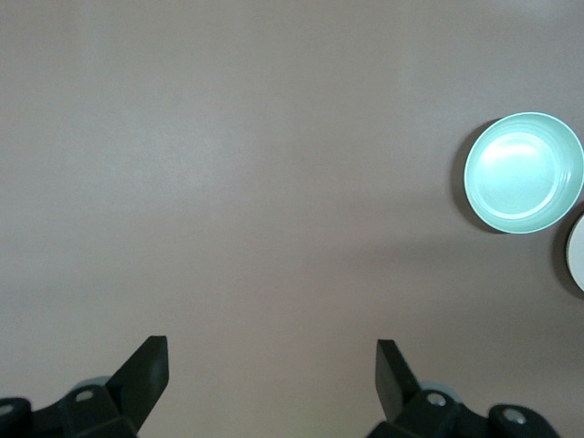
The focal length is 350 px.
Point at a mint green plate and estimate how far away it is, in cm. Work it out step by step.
Location: (524, 171)
Endpoints: (524, 113), (524, 233)
Size in pixels = 233 − 113 = 120 px
True size ≈ 19.7 cm
Depth = focal length × true size ÷ size in pixels = 350 × 19.7 ÷ 120 = 57.5 cm
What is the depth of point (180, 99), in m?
0.588
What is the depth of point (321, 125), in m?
0.593
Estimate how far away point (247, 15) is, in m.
0.570
